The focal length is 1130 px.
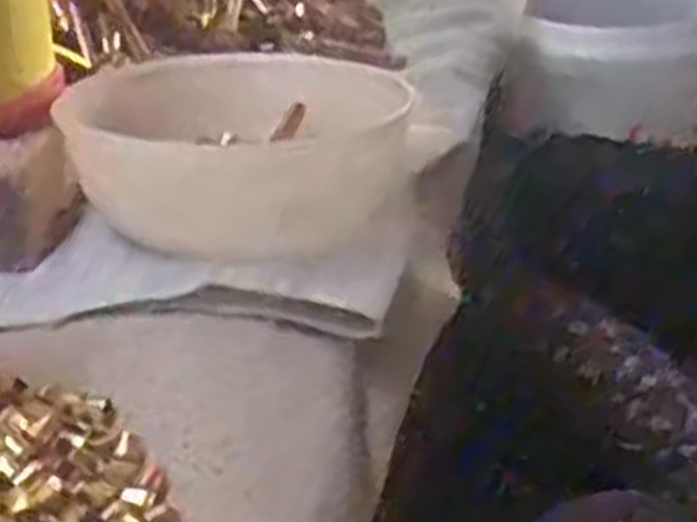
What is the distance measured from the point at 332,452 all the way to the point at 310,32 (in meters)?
0.353

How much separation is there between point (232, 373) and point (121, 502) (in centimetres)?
7.3

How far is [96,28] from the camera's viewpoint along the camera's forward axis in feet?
1.979

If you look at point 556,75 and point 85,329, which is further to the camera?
point 556,75

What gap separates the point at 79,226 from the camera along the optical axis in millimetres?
488

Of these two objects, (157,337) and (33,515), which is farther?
(157,337)

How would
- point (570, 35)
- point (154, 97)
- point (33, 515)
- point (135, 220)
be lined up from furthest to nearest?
point (570, 35), point (154, 97), point (135, 220), point (33, 515)

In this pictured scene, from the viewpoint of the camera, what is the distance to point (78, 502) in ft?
1.203

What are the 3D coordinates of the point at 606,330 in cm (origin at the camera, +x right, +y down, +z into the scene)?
(19.1, 5.3, 87.9)

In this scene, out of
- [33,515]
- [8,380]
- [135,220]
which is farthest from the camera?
[135,220]

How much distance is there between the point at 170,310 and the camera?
1.466 feet

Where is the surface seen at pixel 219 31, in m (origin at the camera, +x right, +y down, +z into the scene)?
(-0.074, -0.132, 0.652)

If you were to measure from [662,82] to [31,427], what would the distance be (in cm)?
62.6

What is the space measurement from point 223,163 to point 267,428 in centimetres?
10.6

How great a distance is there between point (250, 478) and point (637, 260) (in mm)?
557

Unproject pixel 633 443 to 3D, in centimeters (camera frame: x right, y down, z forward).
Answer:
(21.3, 13.9, 89.0)

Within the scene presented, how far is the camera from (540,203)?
0.903 metres

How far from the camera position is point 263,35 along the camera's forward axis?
0.672m

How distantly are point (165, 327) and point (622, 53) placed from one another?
52.3cm

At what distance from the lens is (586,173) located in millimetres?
877

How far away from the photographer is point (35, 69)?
19.70 inches

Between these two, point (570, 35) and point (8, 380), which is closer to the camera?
point (8, 380)

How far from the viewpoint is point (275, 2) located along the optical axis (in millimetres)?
699
